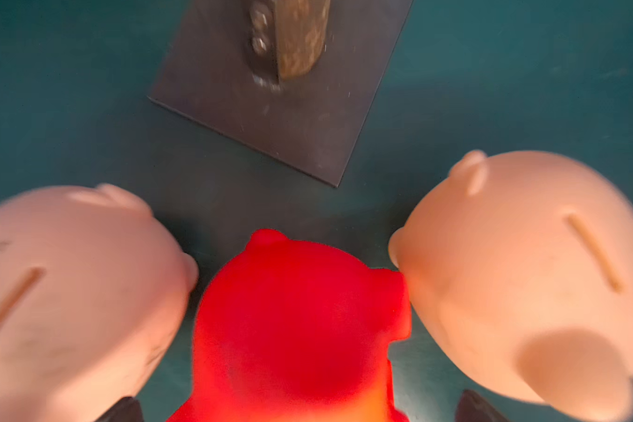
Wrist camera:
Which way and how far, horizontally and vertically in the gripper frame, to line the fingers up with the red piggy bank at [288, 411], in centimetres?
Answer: The gripper should go 0.3cm to the left and 2.3cm down.
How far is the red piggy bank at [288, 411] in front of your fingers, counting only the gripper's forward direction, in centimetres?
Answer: 0.7cm from the fingertips.
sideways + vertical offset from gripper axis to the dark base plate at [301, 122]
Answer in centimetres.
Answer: Shift 0.4cm to the right and 4.0cm up.
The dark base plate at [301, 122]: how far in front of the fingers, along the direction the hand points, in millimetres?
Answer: About 155mm along the axis.
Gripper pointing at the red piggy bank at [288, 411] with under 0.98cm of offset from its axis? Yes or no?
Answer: no
